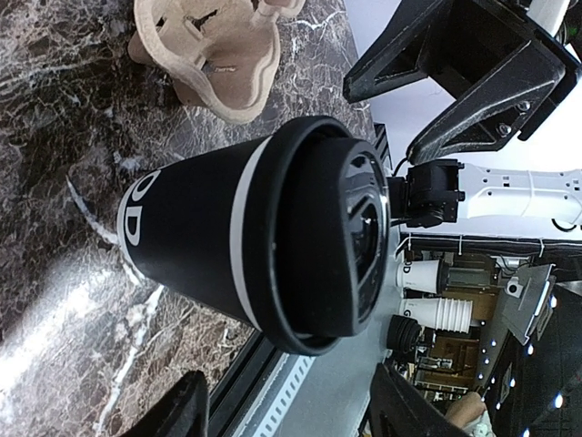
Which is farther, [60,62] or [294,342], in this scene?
[60,62]

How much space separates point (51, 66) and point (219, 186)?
0.367 ft

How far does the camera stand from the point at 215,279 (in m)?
0.096

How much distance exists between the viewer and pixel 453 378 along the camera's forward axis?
3.626 metres

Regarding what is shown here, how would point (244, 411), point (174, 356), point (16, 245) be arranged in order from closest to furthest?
1. point (16, 245)
2. point (174, 356)
3. point (244, 411)

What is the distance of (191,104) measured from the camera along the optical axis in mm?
176

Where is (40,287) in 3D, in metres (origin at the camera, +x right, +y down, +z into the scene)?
(-0.113, 0.031, 0.113)

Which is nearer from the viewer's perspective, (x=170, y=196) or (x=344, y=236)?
(x=344, y=236)

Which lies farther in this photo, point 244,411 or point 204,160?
point 244,411

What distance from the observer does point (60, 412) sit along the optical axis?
0.112m

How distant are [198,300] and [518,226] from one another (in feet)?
2.371

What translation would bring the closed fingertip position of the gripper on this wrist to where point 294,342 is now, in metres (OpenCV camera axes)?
(0.001, -0.017, -0.003)

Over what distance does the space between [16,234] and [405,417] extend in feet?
0.523

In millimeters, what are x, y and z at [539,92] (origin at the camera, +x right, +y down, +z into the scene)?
(109, -54, 94)

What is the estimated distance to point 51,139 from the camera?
0.378 ft

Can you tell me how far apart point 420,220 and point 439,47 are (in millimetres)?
278

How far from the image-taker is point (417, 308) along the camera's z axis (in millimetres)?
755

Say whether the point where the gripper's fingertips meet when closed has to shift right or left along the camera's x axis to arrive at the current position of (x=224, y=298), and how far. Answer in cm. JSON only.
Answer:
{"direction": "left", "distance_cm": 2.1}

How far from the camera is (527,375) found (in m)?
2.636

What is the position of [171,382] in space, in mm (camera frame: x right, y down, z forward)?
(-74, 108, 178)

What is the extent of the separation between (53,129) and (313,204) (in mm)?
127

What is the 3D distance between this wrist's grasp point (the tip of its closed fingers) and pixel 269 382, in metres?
0.206

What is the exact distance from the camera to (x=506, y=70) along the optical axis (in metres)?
0.096

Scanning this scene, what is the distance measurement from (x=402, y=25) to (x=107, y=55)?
15.0 cm

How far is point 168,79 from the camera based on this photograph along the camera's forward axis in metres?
0.171

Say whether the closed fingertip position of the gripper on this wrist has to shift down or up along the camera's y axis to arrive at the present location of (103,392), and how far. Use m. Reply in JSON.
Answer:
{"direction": "down", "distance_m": 0.043}

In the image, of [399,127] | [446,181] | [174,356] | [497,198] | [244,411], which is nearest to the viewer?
[174,356]
